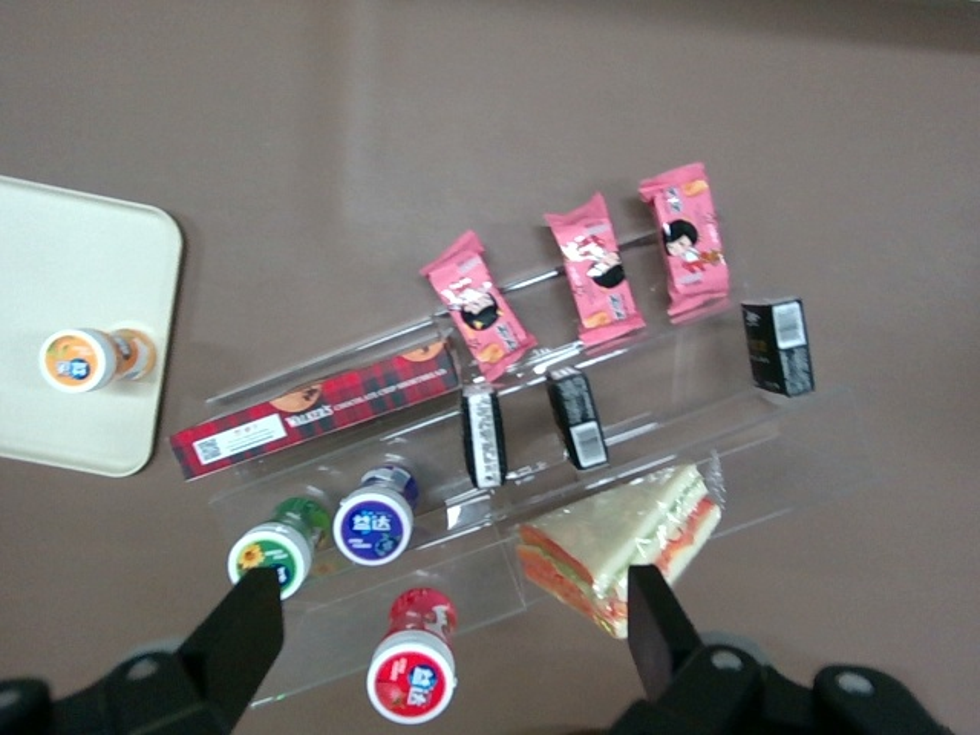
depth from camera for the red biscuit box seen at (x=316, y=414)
47.3 cm

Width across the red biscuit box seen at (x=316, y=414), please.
4.1 cm

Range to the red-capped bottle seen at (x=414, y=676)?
36.7 cm

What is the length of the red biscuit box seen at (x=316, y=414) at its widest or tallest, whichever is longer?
23.6 cm

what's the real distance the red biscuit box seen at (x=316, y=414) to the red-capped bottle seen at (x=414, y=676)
21.0 cm

